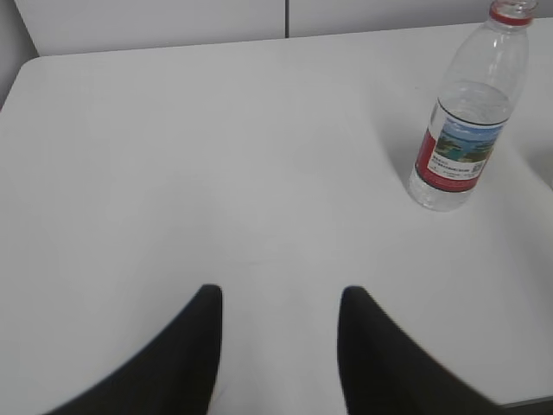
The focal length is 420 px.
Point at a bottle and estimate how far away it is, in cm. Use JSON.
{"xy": [467, 112], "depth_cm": 35.8}
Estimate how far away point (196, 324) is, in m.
0.093
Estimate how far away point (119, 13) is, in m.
0.648
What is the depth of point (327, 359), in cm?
34.4
